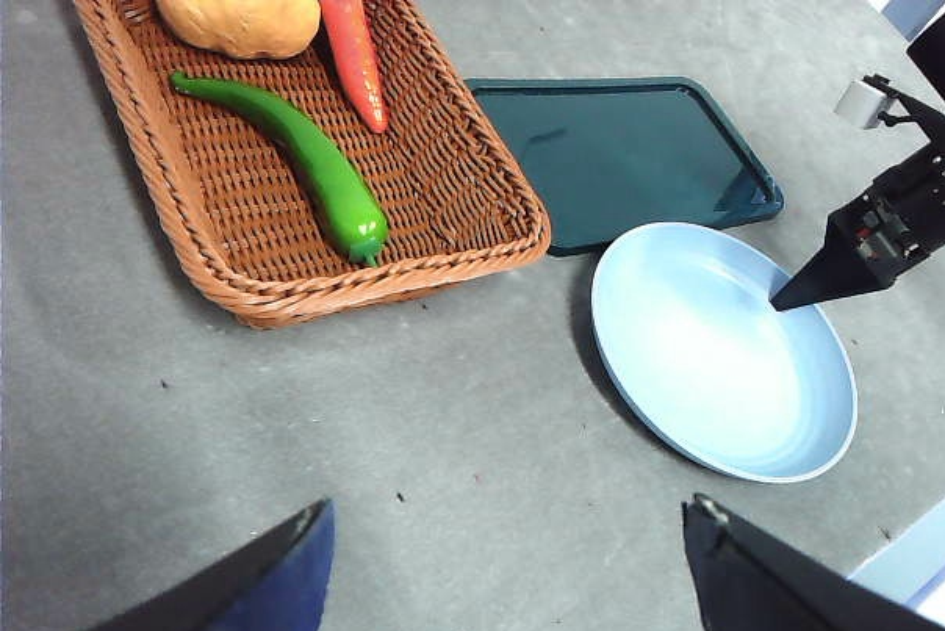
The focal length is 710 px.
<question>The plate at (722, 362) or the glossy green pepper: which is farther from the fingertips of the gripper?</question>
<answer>the plate</answer>
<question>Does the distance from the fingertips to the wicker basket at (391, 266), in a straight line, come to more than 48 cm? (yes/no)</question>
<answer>no</answer>
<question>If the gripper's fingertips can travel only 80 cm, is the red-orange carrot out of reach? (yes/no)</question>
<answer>no</answer>
